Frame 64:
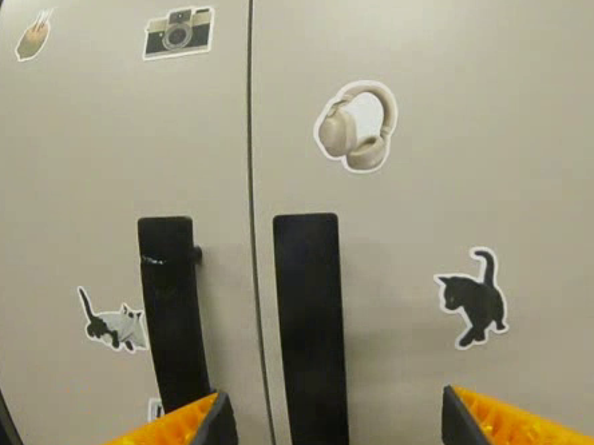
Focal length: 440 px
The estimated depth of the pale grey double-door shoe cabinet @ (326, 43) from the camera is 22.8 cm.
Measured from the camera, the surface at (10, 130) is 28.1 cm away.
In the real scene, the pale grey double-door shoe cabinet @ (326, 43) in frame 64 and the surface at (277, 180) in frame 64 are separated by 9.6 cm, point to point.
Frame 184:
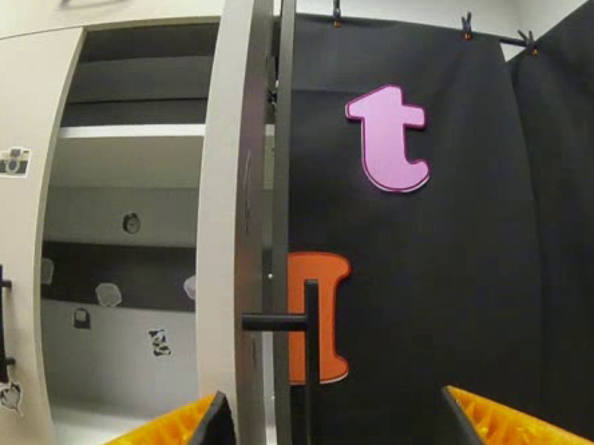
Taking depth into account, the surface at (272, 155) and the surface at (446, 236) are 58.4 cm apart.
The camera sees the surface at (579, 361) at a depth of 67.4 cm.
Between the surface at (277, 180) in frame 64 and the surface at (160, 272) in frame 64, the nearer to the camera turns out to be the surface at (160, 272) in frame 64.
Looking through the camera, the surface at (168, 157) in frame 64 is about 24.8 cm away.
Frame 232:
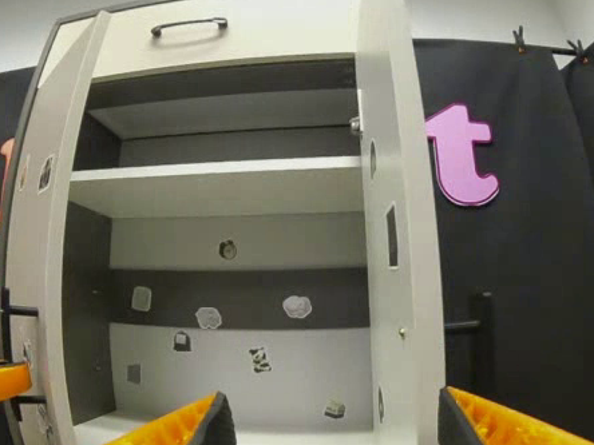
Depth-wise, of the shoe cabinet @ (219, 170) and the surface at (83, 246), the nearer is the shoe cabinet @ (219, 170).
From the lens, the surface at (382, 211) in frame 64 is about 22.3 cm away.
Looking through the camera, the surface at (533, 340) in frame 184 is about 77.6 cm away.
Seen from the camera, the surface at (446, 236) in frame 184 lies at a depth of 81.4 cm.
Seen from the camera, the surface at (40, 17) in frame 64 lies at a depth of 28.1 cm.
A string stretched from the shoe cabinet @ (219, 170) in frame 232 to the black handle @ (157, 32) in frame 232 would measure 21.2 cm.
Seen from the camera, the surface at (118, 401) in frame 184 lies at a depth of 59.6 cm.
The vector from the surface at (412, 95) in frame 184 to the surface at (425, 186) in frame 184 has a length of 23.3 cm.
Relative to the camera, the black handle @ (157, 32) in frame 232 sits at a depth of 45.2 cm.
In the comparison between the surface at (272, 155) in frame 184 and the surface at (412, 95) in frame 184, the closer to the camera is the surface at (272, 155) in frame 184.
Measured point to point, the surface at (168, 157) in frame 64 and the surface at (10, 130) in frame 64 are 16.1 cm apart.
